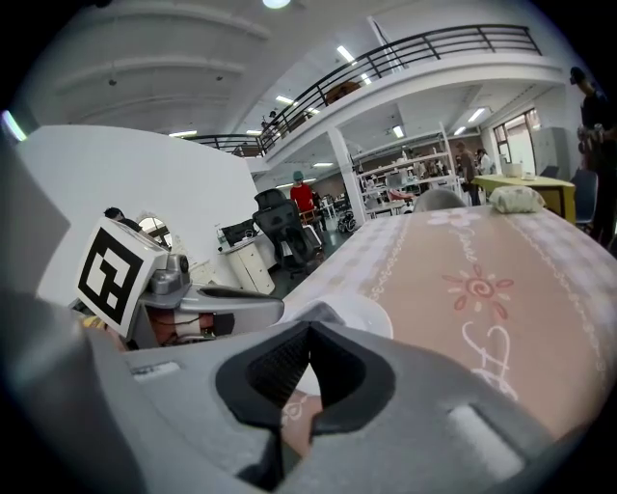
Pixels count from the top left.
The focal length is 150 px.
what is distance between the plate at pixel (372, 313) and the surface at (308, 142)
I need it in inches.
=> 150.5
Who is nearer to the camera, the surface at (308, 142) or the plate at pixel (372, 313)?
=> plate at pixel (372, 313)
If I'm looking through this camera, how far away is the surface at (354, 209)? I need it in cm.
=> 316.0
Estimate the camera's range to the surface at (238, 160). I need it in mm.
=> 2080
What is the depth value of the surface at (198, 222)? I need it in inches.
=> 63.3
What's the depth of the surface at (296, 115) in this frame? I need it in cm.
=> 287.6
